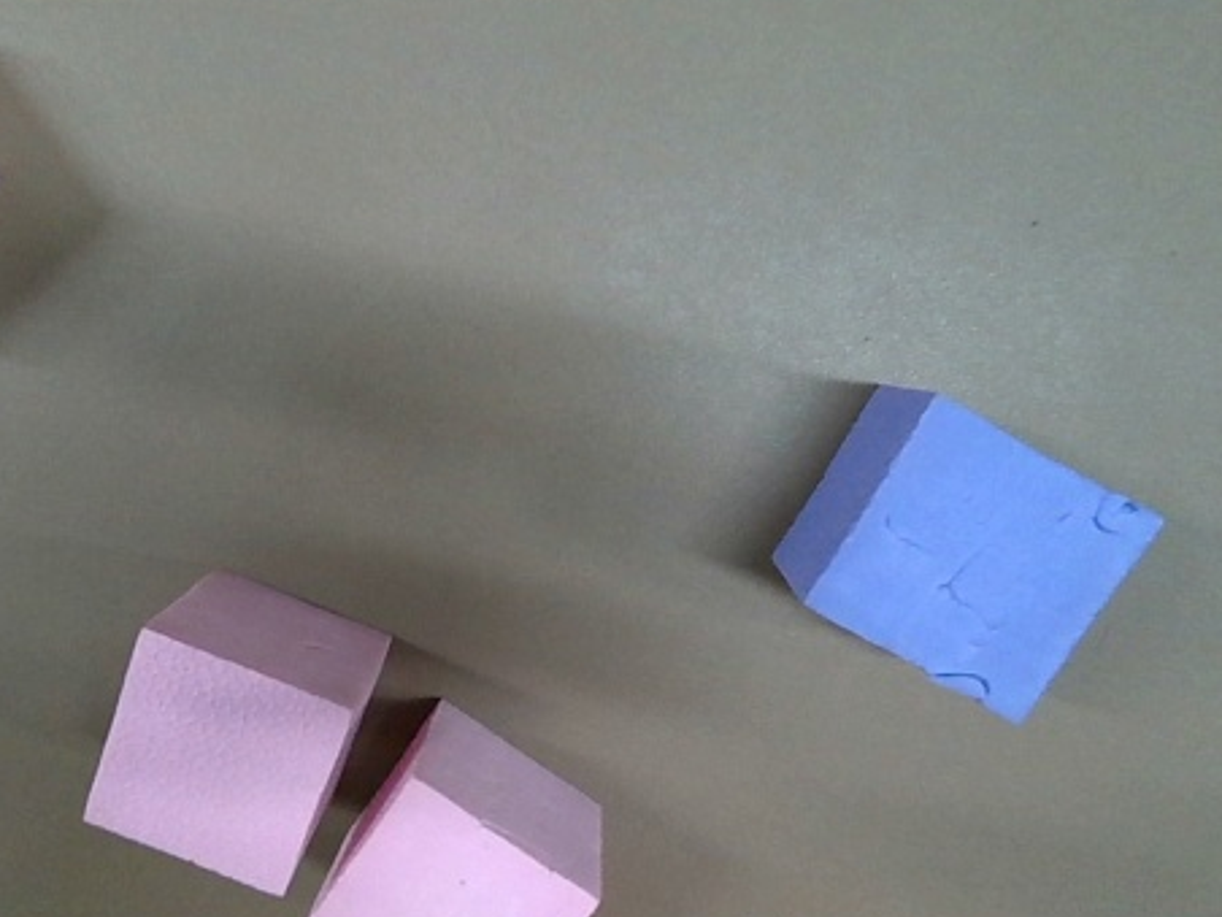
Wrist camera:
- 10 cm of clearance, enough for the pink block located at (250,680)?
A) Yes
B) No
- A
- The pink foam cube located at (466,877) is how far from the pink block located at (250,680)?
A) 7.8 cm
B) 3.6 cm
C) 36.5 cm
D) 16.9 cm
- A
- Depth to the pink foam cube located at (466,877), please.
A) 27.9 cm
B) 40.7 cm
- A
- Tell me the distance from the viewpoint to the pink block located at (250,680).
A) 27.0 cm
B) 40.1 cm
C) 18.1 cm
D) 59.8 cm
- A
